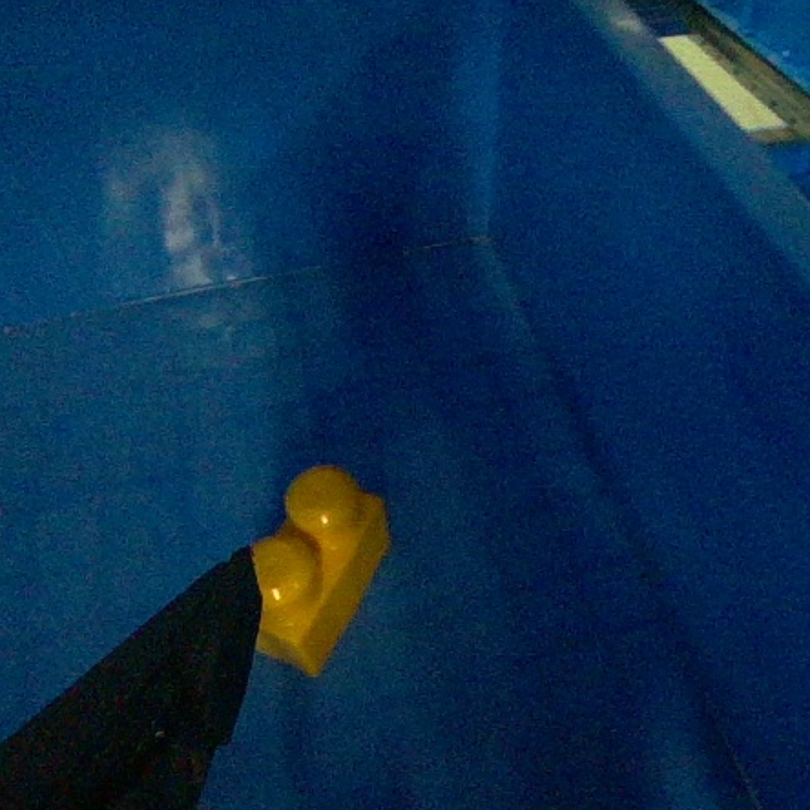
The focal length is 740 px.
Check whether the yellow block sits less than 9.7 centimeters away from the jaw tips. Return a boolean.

False

